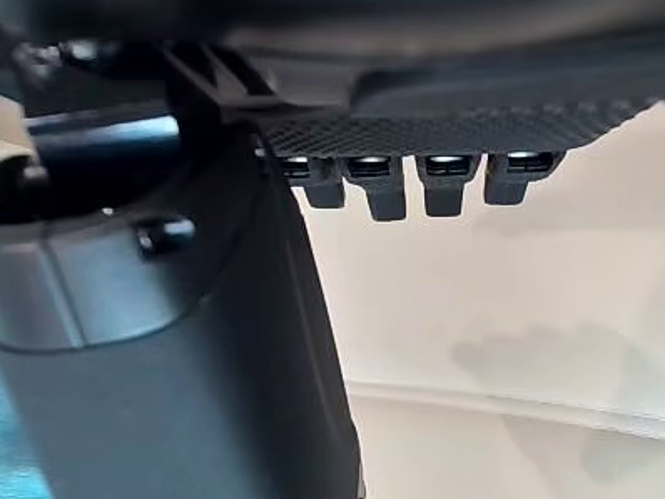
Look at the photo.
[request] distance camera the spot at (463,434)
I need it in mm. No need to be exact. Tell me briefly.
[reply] Roughly 240 mm.
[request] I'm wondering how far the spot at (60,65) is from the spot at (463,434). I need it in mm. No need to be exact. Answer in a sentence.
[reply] It comes to 234 mm.
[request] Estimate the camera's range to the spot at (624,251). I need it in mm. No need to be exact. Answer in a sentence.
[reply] It's 228 mm away.
